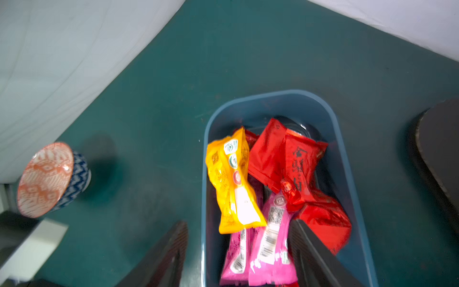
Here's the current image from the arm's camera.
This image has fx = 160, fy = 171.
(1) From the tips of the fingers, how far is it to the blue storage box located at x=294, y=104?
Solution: roughly 7.6in
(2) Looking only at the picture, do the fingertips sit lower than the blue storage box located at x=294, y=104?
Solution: yes
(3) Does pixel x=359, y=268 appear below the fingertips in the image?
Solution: yes
